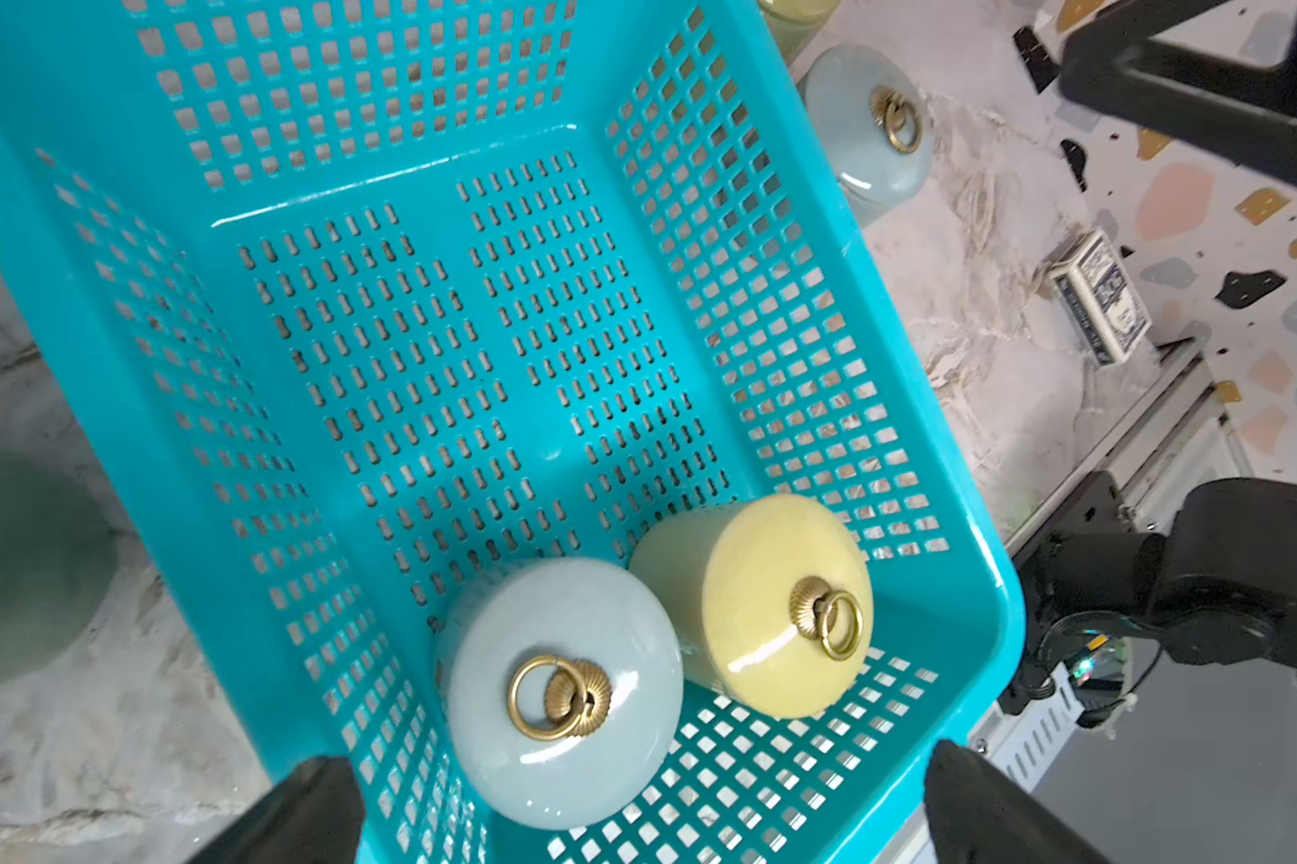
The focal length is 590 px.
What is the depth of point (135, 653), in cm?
21.9
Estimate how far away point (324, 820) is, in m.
0.082
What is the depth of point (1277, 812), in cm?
50.7
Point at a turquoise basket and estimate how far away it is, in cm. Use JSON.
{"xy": [390, 171], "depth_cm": 27.5}
